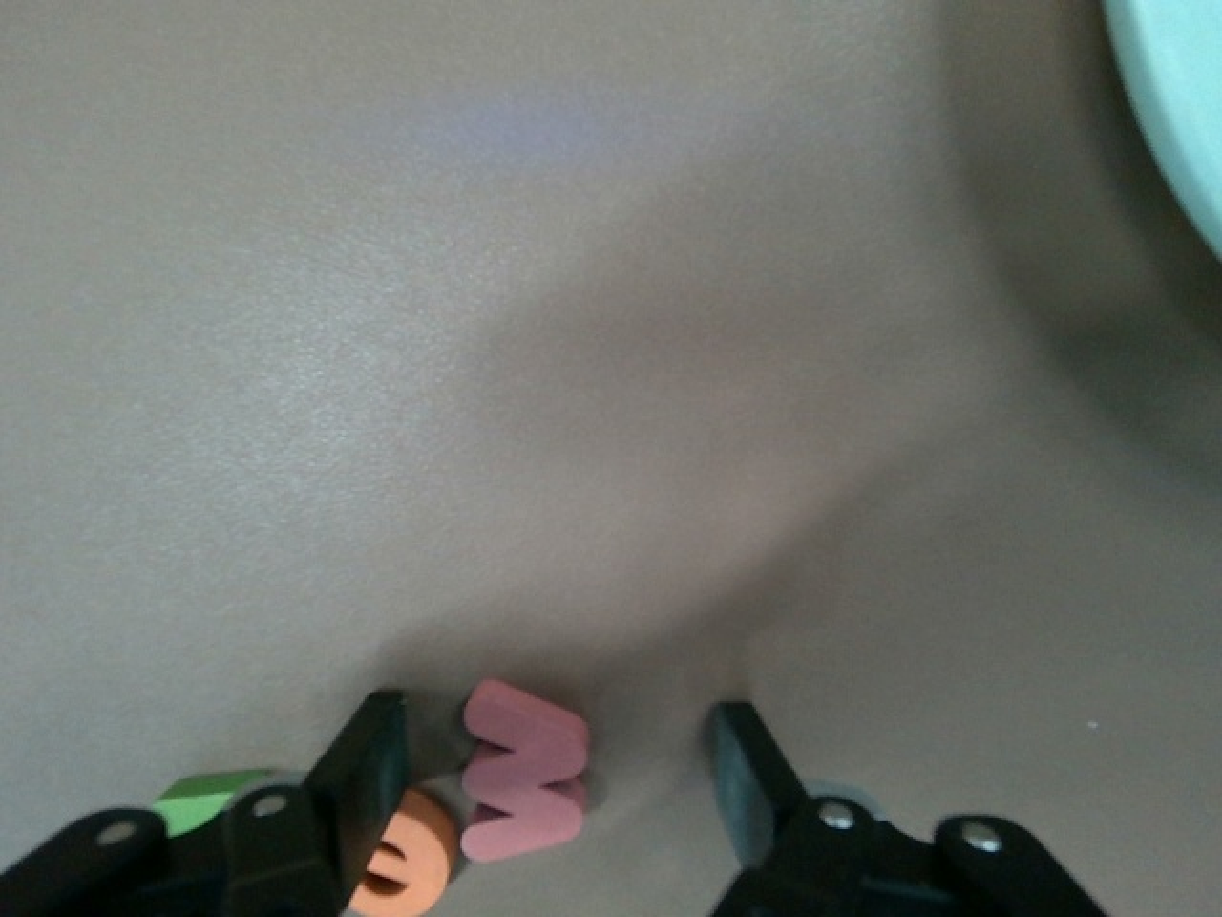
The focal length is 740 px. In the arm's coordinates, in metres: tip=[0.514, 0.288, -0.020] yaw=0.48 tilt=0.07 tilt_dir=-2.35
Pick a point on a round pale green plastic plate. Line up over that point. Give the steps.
Round pale green plastic plate: at (1165, 39)
Where the gripper would land: (567, 730)
Error right in the picture ≈ 0.090 m
Error up in the picture ≈ 0.125 m
Picture right, in the arm's axes = (cos(yaw), sin(yaw)) = (cos(0.48), sin(0.48)) = (0.887, 0.462)
Picture up, in the arm's axes = (-sin(yaw), cos(yaw)) = (-0.462, 0.887)
Move = error right * picture right + error up * picture up = 0.090 * (0.887, 0.462) + 0.125 * (-0.462, 0.887) = (0.022, 0.152) m
Target = tip + move = (0.514, 0.288) + (0.022, 0.152) = (0.536, 0.440) m
Distance to move = sqrt(0.022^2 + 0.152^2) = 0.154 m
Already lined up (within 0.02 m)? 0.154 >= 0.02, so no
